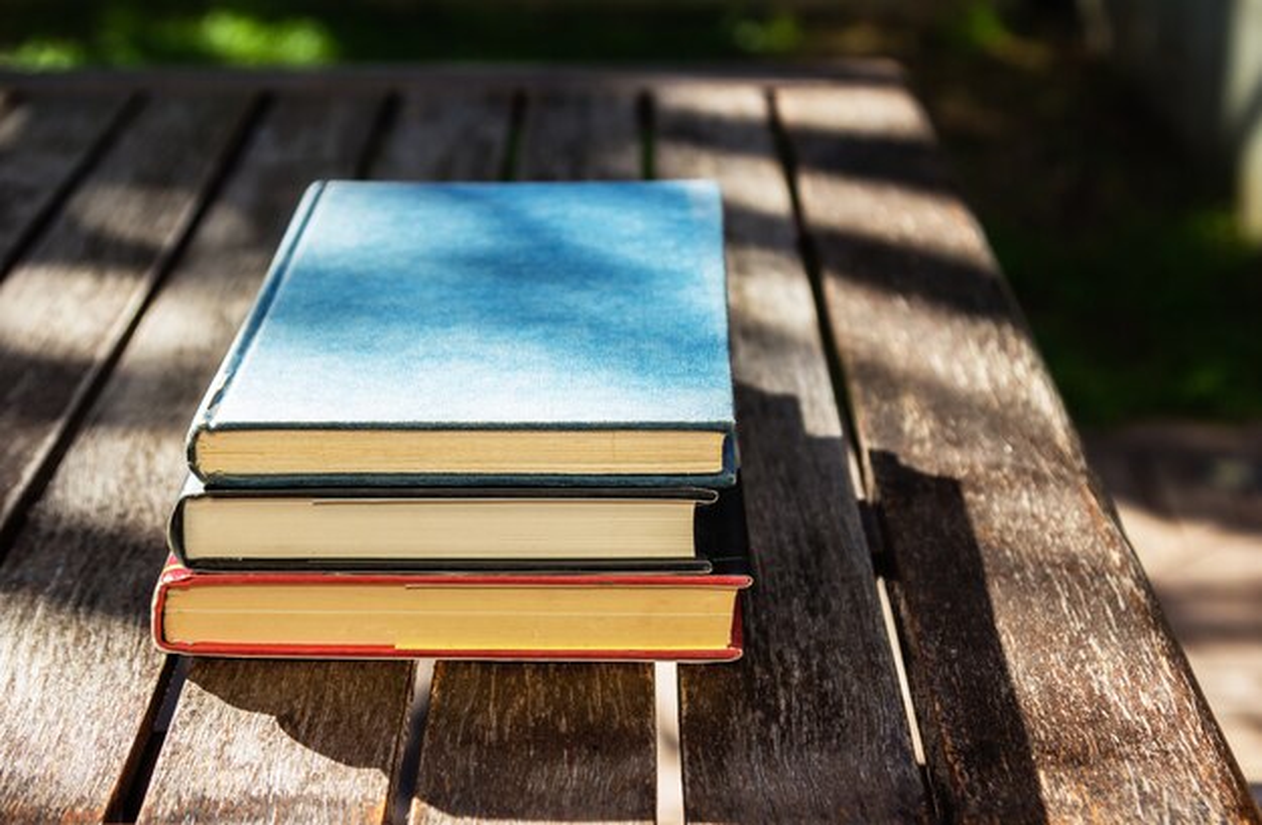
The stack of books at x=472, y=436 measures 15.1 centimetres across.
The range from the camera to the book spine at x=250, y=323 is 59.3 centimetres.
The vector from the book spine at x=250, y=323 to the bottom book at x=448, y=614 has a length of 9.7 centimetres.
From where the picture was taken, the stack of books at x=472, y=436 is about 54.6 centimetres away.
